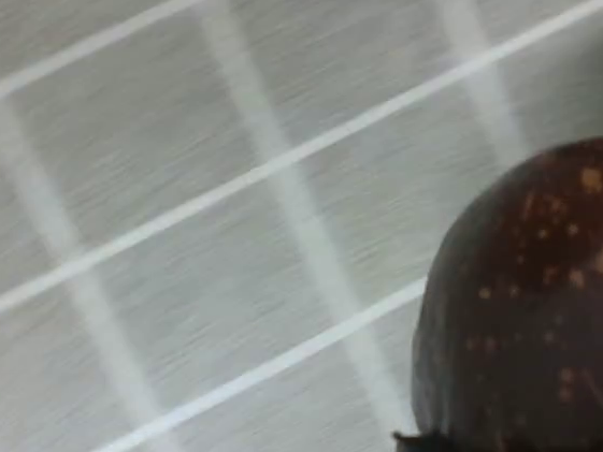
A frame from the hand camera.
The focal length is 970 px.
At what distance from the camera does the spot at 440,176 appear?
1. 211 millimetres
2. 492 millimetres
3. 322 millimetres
1
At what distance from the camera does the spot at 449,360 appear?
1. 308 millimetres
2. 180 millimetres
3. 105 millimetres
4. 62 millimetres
3
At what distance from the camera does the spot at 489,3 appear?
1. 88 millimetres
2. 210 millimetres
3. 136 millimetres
2
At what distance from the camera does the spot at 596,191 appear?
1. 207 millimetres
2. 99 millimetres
2
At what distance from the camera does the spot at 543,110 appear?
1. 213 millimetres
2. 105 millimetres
1
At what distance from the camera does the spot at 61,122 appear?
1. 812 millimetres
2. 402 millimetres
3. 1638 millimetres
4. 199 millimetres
4
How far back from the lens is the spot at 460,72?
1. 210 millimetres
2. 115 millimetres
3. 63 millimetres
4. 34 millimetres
1
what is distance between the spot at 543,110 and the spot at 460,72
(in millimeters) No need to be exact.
20 millimetres
